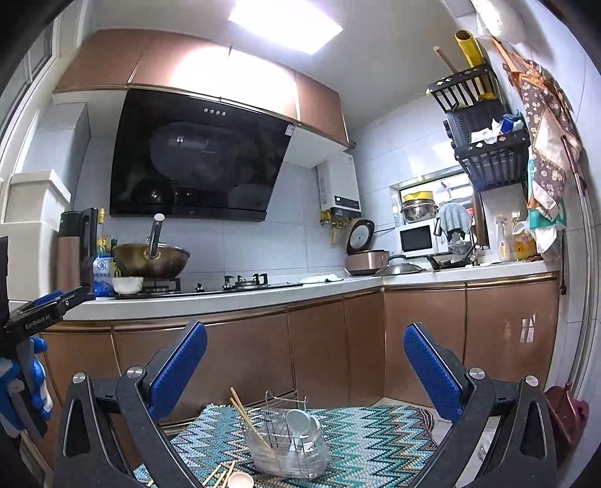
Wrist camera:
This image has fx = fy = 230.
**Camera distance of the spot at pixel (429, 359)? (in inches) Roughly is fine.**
3 inches

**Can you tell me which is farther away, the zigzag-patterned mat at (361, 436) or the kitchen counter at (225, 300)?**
The kitchen counter

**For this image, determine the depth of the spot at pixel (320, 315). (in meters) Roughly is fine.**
0.87 meters

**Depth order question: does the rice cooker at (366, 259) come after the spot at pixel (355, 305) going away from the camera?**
Yes

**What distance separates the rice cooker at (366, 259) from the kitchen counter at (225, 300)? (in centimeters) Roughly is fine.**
115 centimeters

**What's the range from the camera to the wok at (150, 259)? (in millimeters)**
642 millimeters

